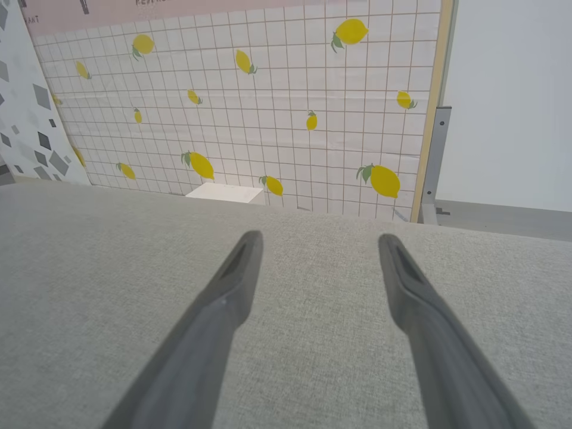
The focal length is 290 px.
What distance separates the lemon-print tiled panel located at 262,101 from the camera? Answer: 80.7 cm
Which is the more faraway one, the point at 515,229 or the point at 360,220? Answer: the point at 515,229
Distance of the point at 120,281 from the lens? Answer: 24.7 cm
